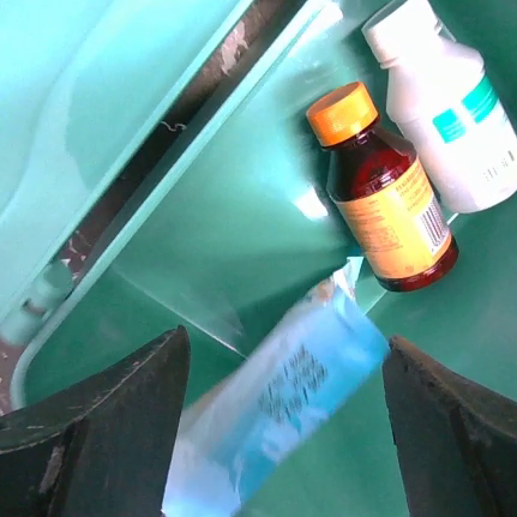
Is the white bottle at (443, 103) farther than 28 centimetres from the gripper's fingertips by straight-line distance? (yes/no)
no
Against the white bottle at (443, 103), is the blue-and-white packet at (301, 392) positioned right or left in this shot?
left
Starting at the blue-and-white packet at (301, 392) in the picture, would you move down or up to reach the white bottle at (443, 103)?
up
